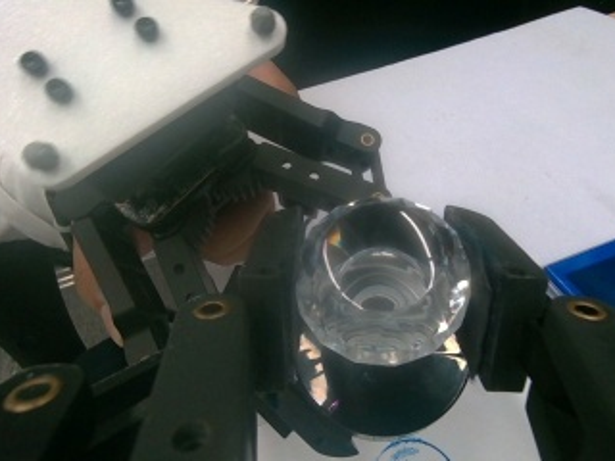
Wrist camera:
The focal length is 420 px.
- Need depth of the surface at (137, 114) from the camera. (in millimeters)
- 87 millimeters
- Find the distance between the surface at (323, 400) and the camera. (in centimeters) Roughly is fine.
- 9 centimeters
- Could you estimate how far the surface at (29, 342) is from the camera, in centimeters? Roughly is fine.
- 39 centimeters
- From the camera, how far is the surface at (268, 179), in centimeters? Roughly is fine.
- 15 centimeters
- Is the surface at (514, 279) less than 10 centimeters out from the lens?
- Yes
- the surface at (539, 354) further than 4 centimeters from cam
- Yes
